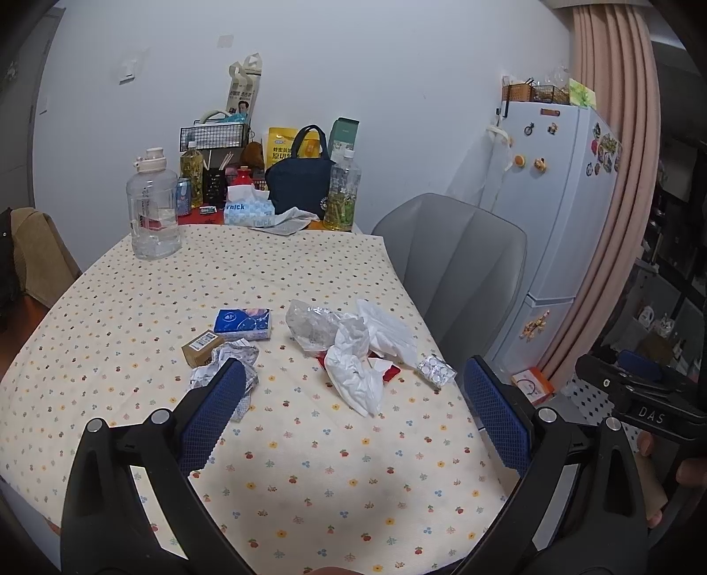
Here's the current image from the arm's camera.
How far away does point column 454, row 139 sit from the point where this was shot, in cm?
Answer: 111.2 cm
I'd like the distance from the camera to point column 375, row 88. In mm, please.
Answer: 942 mm
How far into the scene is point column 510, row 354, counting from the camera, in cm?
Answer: 112.0 cm
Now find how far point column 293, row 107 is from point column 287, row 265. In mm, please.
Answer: 789 mm
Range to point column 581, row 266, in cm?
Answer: 98.2 cm
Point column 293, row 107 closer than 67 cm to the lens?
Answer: No
